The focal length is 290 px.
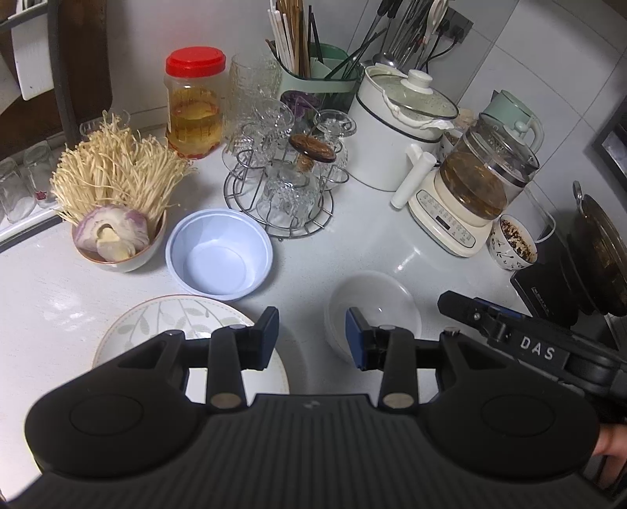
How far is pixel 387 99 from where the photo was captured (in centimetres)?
38.7

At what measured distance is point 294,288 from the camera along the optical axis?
35.9 cm

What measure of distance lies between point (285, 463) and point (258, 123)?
0.381m

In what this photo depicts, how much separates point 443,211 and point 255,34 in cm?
45.5

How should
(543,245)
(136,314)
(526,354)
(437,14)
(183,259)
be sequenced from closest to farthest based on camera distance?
(526,354) < (136,314) < (183,259) < (437,14) < (543,245)

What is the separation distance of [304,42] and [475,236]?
445 millimetres

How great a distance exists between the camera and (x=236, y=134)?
0.367m

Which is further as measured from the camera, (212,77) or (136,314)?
(212,77)

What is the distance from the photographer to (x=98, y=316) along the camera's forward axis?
25.9cm

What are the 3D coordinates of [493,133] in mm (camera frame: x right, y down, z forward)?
(295, -183, 388)

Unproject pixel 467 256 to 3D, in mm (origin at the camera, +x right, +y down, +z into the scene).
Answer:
(268, 18, 460)

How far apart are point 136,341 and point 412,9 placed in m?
0.666

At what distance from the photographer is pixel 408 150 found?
0.431 m

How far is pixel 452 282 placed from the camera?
44.7 cm

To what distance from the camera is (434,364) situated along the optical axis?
3.70 inches

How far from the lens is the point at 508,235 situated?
54.5cm

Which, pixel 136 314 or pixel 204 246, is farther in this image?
pixel 204 246

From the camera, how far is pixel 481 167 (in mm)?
426

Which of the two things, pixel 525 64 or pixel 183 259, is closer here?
pixel 183 259

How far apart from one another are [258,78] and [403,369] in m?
0.440

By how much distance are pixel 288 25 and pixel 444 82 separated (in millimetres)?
682

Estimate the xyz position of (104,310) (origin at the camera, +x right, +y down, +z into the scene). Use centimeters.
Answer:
(-23.6, 7.3, 26.6)

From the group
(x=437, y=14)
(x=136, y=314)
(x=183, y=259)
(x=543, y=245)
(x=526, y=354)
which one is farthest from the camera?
(x=543, y=245)
